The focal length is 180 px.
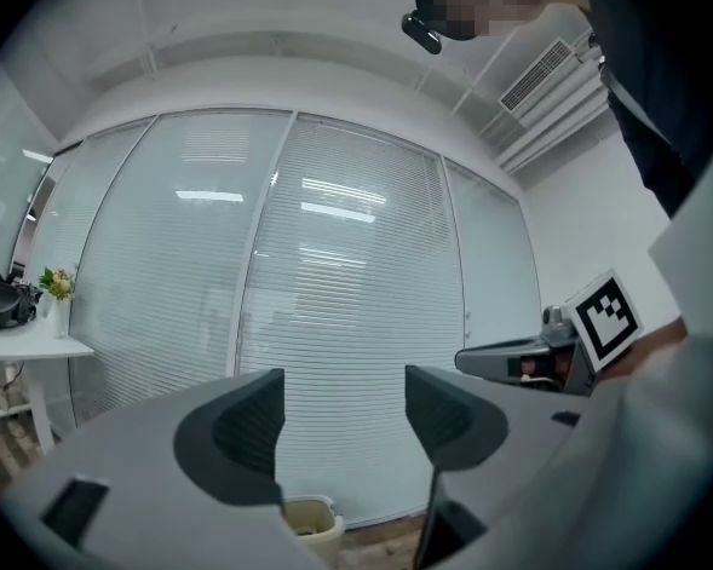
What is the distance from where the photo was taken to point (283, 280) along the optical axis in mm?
637

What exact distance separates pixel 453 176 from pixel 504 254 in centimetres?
65.1

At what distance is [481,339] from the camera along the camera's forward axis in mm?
890

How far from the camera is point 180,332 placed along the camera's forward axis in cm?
48.0

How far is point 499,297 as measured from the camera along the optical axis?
39.44 inches

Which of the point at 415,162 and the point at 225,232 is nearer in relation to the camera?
the point at 225,232

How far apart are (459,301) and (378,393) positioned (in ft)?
1.954

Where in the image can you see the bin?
(309,523)

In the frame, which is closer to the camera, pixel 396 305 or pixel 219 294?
pixel 219 294

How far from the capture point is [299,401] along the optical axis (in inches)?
23.22

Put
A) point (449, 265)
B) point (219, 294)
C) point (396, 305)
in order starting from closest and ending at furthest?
point (219, 294), point (396, 305), point (449, 265)

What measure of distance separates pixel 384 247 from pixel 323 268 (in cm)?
28.3

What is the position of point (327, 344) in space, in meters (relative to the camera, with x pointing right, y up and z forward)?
(-0.107, -0.221, 0.654)

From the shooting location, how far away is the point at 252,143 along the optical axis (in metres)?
0.647

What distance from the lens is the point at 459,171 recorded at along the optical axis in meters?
1.078

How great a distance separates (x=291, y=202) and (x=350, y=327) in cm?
55.7

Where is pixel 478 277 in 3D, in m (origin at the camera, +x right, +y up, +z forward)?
(0.708, 0.041, 0.955)

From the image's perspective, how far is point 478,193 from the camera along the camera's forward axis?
44.17 inches
